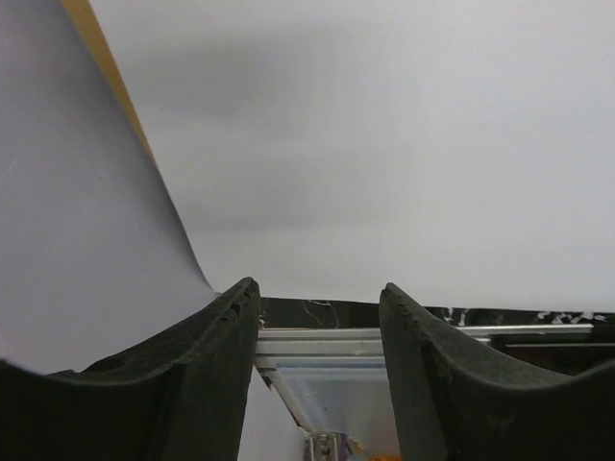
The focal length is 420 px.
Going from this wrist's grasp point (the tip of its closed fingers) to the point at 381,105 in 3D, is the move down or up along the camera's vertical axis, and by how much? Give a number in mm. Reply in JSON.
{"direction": "up", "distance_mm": 75}

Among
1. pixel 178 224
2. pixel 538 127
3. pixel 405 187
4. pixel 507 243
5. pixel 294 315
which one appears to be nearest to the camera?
pixel 538 127

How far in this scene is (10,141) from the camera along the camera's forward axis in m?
0.16

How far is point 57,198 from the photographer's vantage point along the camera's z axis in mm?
179

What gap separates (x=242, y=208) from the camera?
243 millimetres

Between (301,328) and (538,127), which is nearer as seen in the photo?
(538,127)

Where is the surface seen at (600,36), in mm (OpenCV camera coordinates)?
(110, -73, 150)

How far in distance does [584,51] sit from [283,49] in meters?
0.12

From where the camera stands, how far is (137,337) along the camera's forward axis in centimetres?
22.5

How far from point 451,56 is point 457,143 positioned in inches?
1.70

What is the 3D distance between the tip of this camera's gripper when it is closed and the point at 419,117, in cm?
9.2

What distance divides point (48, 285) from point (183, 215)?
92 millimetres

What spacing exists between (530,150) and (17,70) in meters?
0.22

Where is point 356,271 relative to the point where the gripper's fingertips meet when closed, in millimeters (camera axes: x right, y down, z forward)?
(29, 8, 125)

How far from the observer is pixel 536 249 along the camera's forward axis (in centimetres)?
23.8

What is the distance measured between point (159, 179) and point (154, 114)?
0.173 ft

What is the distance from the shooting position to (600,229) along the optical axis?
22.0 cm

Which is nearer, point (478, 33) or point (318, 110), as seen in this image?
point (478, 33)

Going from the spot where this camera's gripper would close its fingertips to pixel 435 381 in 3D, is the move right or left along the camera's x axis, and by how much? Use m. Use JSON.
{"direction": "right", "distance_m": 0.018}

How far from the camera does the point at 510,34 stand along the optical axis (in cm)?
15.4

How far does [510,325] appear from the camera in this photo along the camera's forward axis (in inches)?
12.28

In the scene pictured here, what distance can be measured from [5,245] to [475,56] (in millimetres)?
193

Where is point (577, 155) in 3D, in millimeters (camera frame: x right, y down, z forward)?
(127, -35, 189)

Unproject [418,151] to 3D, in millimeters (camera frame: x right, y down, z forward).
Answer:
(54, -38, 199)

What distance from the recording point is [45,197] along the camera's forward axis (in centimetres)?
17.3

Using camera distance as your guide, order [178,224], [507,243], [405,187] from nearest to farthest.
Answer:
[405,187], [507,243], [178,224]

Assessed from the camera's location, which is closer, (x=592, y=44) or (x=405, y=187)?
(x=592, y=44)
